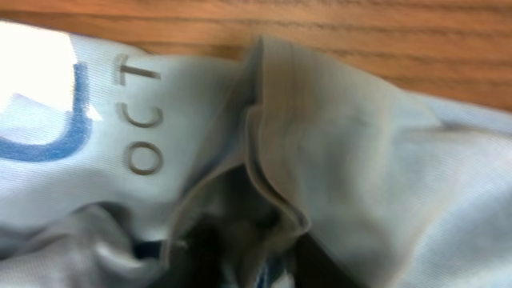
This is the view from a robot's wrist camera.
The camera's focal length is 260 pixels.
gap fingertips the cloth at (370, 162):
5.2 cm
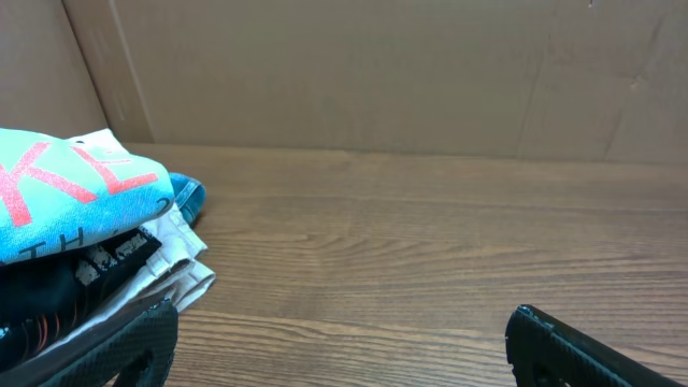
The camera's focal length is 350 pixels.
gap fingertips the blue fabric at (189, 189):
35.8 cm
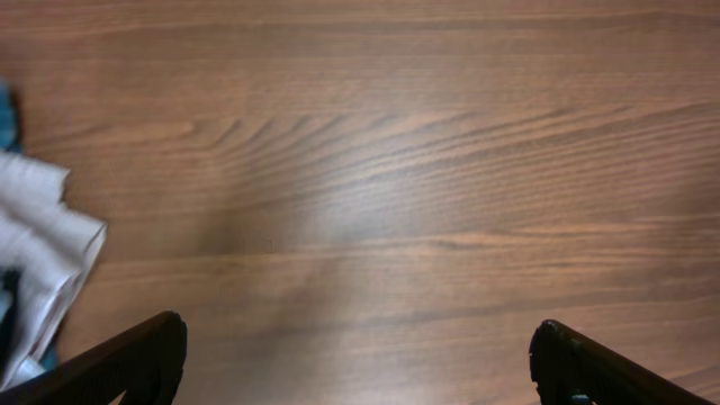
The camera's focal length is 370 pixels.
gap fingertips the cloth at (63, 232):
31.0 cm
